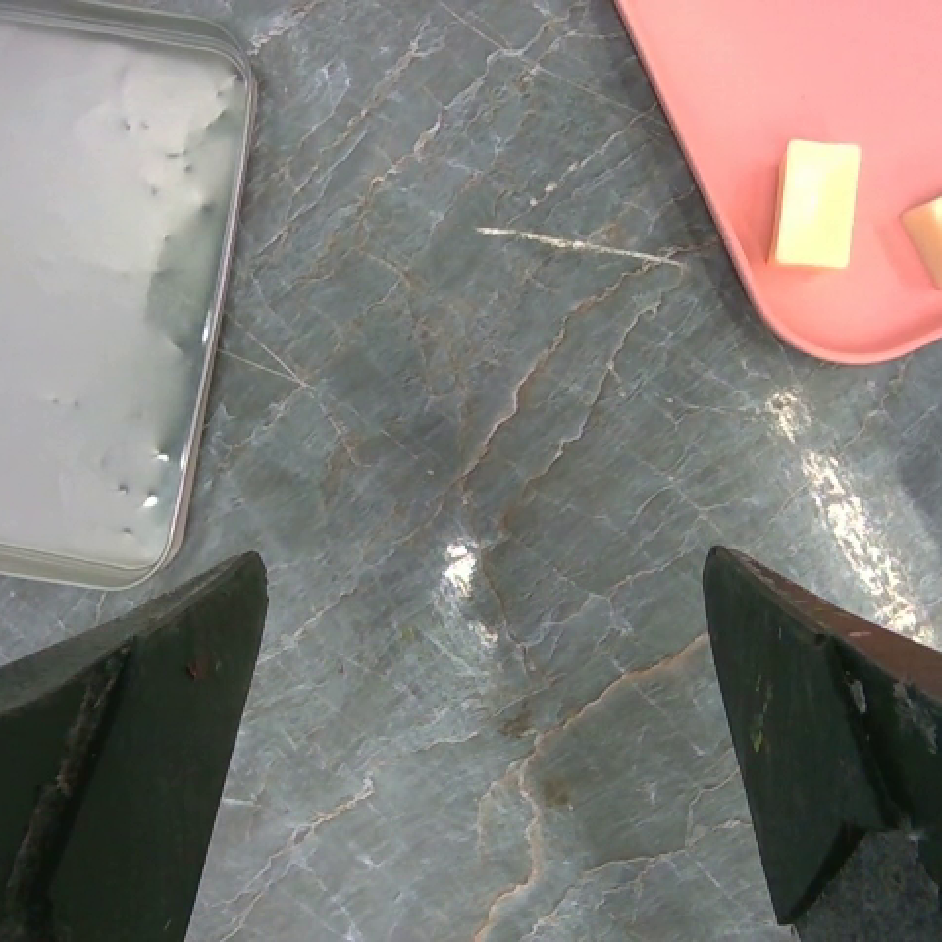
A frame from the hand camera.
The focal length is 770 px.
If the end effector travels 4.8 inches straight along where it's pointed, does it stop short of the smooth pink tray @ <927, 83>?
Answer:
Yes.
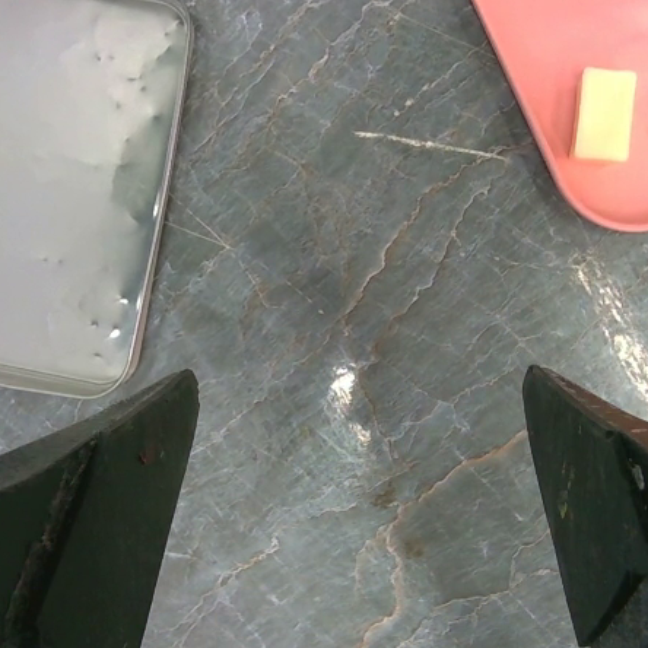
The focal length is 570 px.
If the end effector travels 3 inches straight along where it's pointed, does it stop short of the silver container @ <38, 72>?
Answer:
Yes.
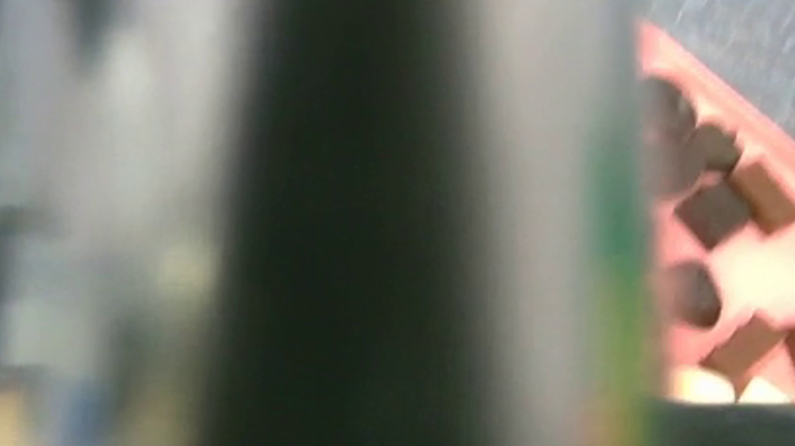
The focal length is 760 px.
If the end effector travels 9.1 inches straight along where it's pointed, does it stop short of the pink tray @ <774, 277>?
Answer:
No.
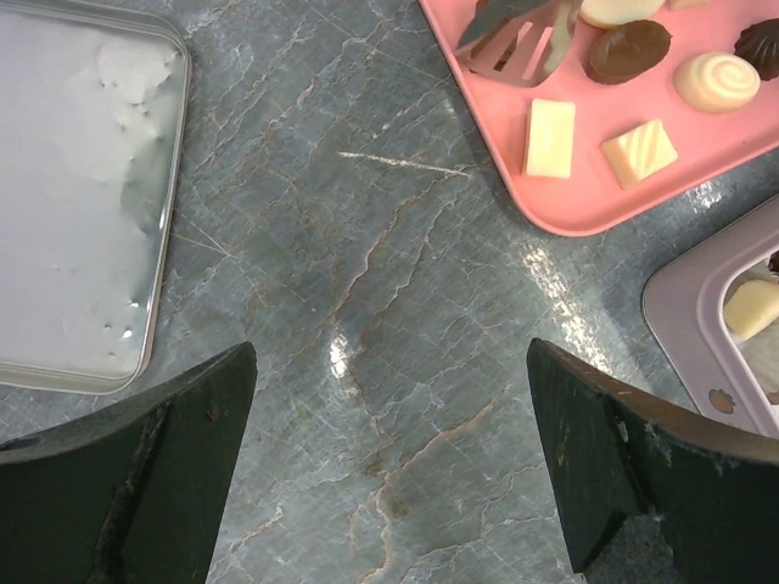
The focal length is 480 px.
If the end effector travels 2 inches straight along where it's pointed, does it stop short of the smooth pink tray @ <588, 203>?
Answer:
Yes.
